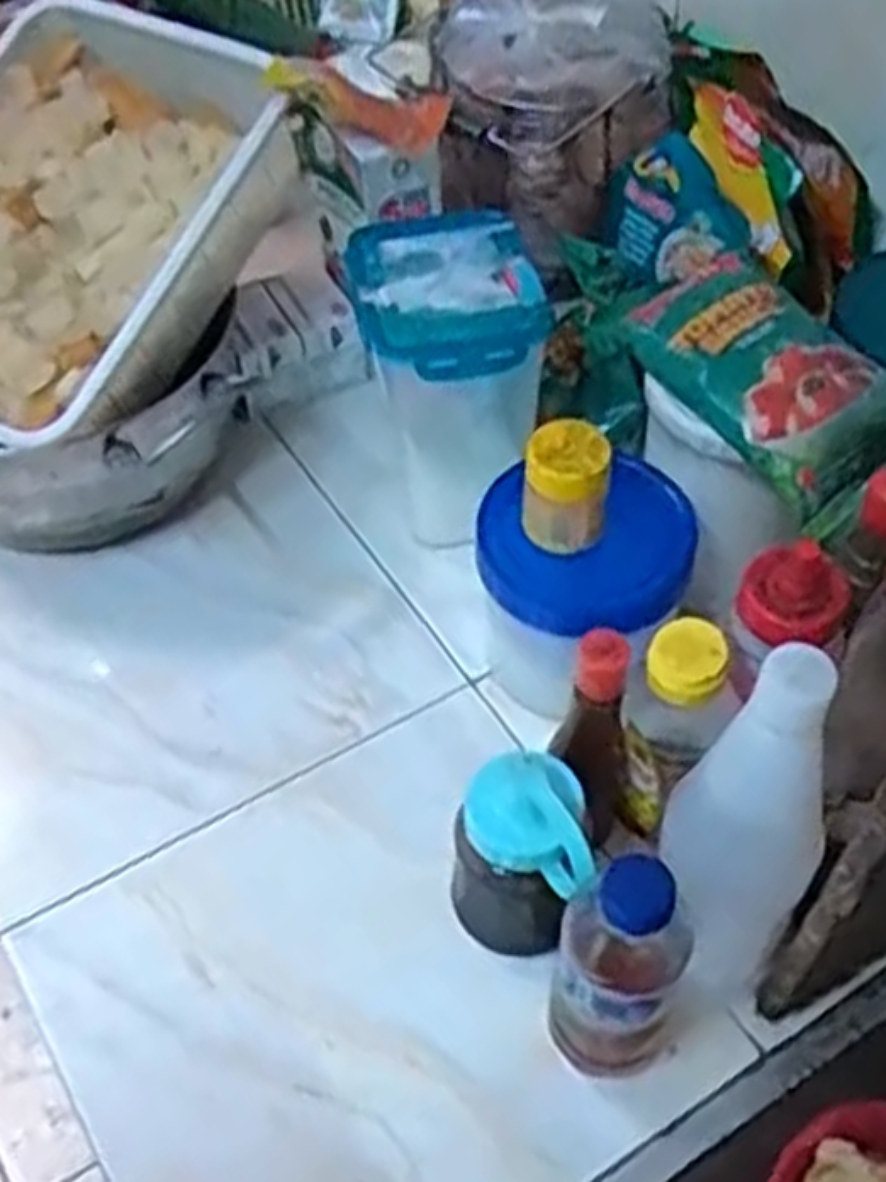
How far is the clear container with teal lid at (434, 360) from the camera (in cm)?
81.4
